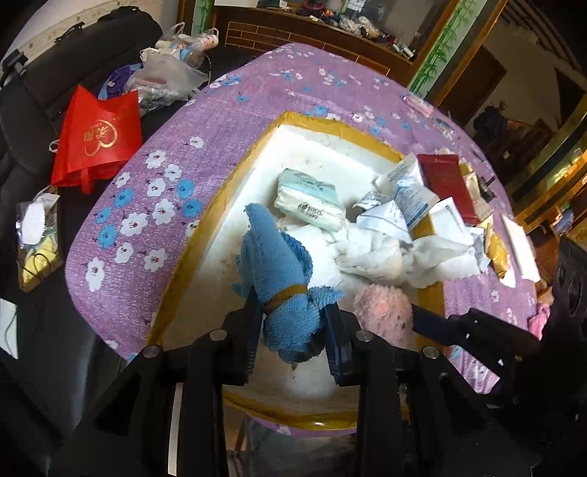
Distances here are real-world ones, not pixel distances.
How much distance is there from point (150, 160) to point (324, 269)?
19.9 centimetres

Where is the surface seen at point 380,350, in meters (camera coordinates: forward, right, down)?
(0.067, 0.031, 0.038)

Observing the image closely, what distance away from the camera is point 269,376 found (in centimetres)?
12.9

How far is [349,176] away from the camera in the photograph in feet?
0.846

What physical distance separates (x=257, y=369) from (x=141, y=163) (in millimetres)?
214

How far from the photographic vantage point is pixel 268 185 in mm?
214

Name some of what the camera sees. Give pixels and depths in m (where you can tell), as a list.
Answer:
- red packet (448, 184): 0.285 m
- purple flowered tablecloth (154, 176): 0.182 m
- red bag (99, 139)
- tissue pack (312, 198): 0.156 m
- blue towel (279, 264): 0.103 m
- white foam box (253, 173): 0.214 m

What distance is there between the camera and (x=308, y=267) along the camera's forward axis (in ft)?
0.383

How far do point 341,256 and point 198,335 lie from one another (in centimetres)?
11.8

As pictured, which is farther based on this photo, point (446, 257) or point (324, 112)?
point (324, 112)

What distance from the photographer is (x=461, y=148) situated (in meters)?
0.516

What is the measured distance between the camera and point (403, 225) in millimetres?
182

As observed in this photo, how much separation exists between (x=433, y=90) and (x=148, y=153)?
1.591 meters

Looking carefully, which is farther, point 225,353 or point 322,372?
point 322,372

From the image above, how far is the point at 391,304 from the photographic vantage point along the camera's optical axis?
142mm

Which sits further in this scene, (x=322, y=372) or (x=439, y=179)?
(x=439, y=179)

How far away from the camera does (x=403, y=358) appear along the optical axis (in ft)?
0.220

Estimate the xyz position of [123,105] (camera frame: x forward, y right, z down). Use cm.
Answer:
(44.0, -49.1, -39.7)
